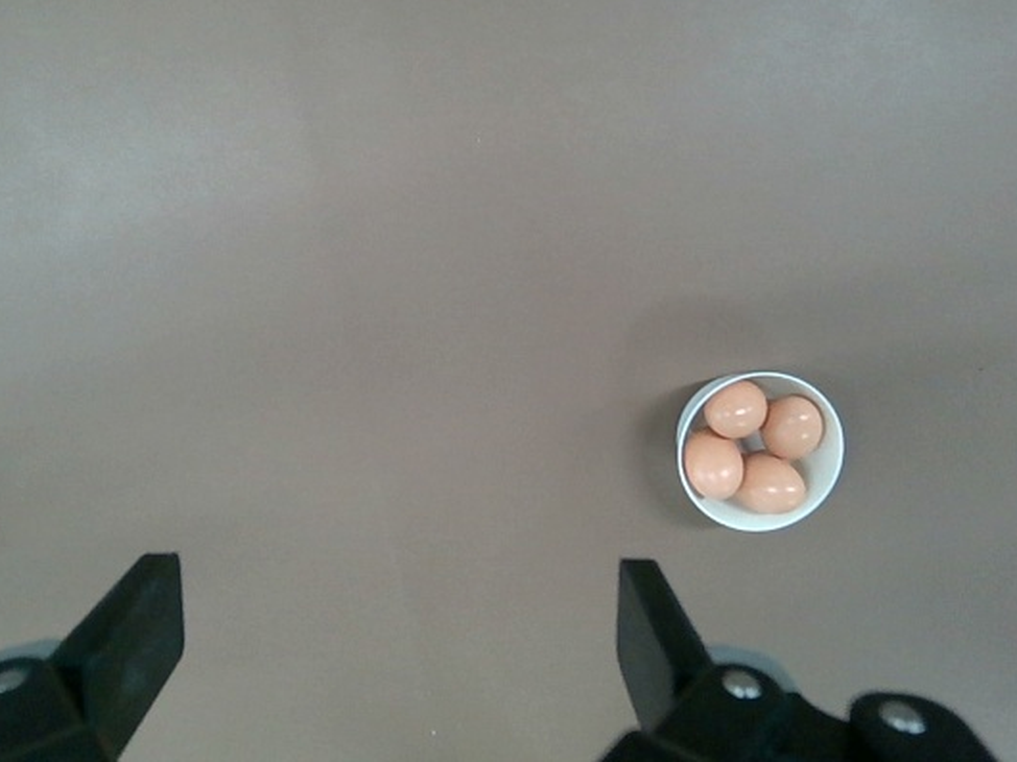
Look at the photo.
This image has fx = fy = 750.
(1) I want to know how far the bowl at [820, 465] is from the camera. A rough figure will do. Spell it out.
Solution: Twenty-one inches
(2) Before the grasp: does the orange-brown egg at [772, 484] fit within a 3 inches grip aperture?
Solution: Yes
